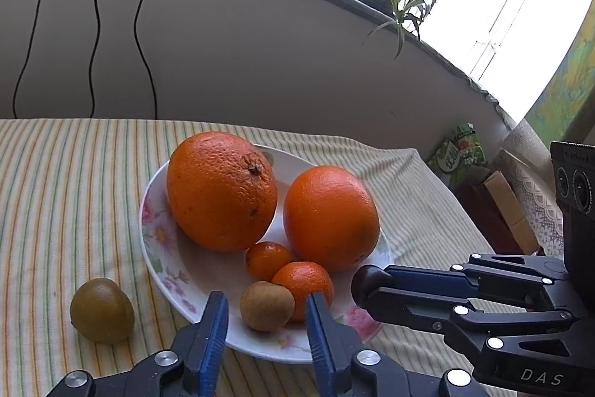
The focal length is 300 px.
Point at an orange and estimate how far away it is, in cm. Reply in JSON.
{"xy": [222, 182], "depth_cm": 15.0}
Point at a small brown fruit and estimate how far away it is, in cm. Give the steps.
Location: (266, 305)
Endpoints: (240, 300), (291, 314)
Span in pixels = sqrt((291 - 240)^2 + (314 - 300)^2) = 53 px
Real span ≈ 2.6 cm
Distance = focal length * real span / span in pixels = 300 * 2.6 / 53 = 14.7 cm
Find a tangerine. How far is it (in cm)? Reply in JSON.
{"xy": [301, 278], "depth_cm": 16.1}
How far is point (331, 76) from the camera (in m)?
0.493
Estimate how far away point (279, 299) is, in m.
0.142
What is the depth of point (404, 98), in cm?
58.5
